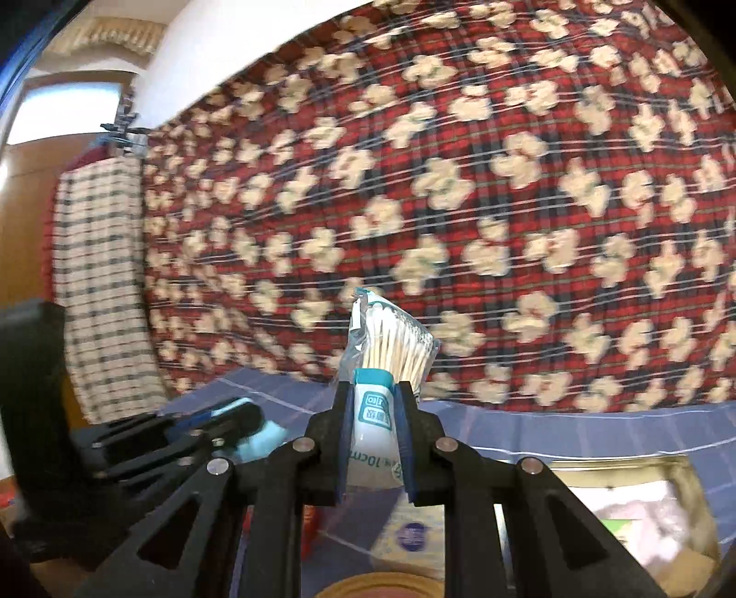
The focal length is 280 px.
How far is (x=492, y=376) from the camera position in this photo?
15.42 inches

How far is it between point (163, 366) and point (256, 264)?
2.175 feet

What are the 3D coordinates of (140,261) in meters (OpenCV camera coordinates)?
(-0.820, -0.197, 0.744)

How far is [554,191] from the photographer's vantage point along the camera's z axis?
0.278m

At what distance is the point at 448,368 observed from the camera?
41.4cm

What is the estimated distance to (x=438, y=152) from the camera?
32.2 centimetres

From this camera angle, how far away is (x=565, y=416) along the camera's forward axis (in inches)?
13.22

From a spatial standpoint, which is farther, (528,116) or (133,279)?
(133,279)

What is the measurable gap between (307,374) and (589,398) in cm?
52.3

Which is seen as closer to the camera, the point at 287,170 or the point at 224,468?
the point at 224,468

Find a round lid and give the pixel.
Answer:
(382, 587)

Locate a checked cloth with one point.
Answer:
(101, 285)

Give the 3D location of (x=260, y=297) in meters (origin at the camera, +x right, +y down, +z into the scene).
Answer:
(-0.219, -0.037, 0.527)

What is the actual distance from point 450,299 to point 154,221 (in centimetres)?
95.3

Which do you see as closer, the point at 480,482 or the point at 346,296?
the point at 480,482

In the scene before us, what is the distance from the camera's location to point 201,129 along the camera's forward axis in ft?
1.650

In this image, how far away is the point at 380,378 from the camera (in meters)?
0.122

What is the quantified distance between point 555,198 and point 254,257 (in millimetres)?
515

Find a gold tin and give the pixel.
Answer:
(644, 465)

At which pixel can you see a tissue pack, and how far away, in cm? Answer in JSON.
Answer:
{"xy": [410, 534], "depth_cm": 16.5}

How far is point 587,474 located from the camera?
0.654 ft
